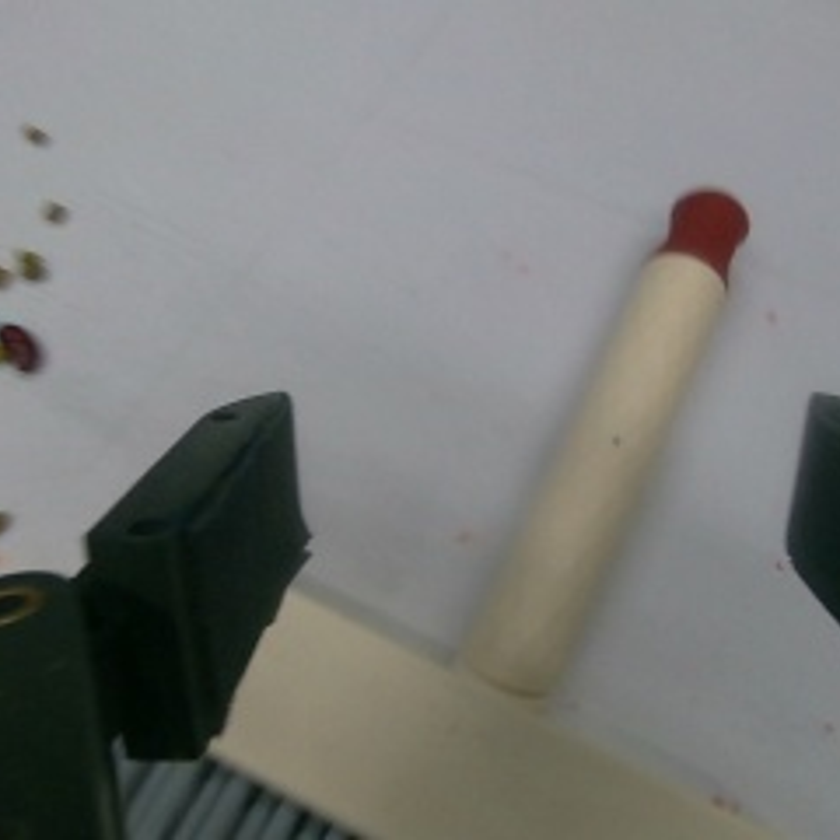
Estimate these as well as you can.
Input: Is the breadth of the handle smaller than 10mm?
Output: Nope
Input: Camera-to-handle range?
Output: 163mm
